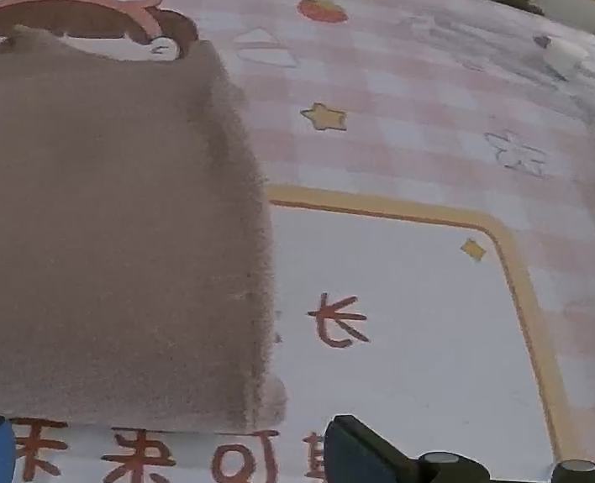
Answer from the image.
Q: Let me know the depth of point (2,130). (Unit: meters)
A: The z-distance from the camera to point (2,130) is 0.268 m.
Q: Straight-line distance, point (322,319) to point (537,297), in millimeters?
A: In the real scene, point (322,319) and point (537,297) are separated by 116 mm, point to point.
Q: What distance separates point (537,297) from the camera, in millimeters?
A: Point (537,297) sits 295 mm from the camera.
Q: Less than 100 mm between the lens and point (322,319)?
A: nope
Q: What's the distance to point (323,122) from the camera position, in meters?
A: In this image, the depth of point (323,122) is roughly 0.348 m.
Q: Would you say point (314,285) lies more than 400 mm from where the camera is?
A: nope
